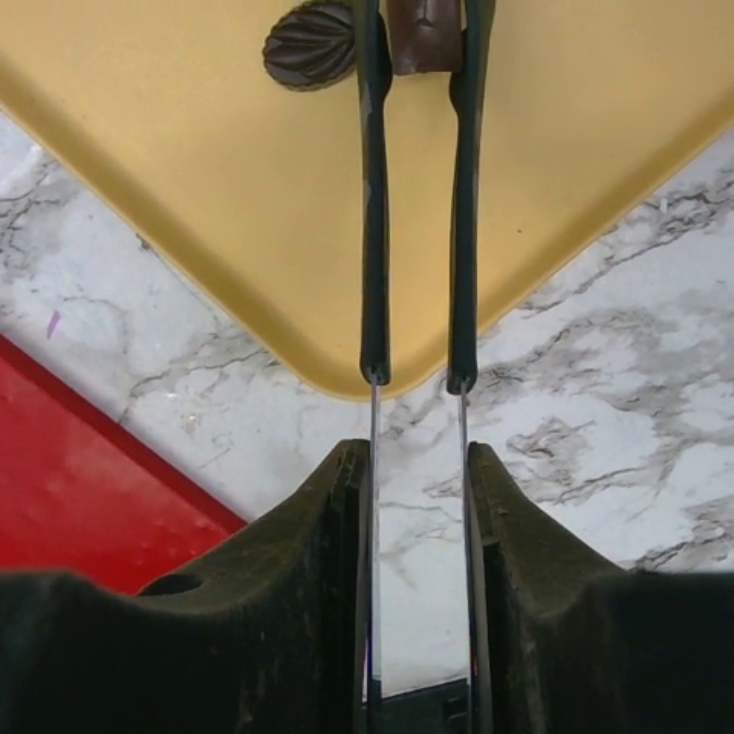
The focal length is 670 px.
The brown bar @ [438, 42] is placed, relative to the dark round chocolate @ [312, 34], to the right in this shot.
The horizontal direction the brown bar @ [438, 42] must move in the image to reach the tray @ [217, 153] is left.
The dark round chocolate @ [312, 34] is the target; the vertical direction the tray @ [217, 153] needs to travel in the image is up.
